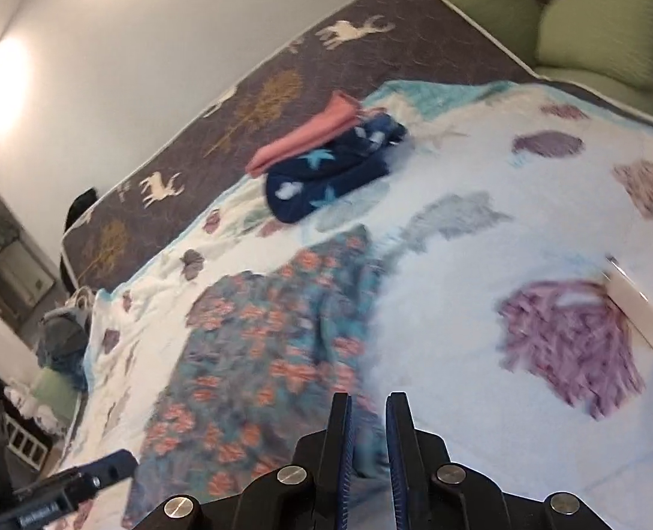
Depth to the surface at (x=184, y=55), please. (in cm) 133.2 centimeters
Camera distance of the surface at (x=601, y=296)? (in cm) 18.7 centimeters
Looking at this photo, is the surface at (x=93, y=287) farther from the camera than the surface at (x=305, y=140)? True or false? true
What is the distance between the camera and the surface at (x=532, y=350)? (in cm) 17.5 centimeters
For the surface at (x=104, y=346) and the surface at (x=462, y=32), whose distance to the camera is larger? the surface at (x=104, y=346)
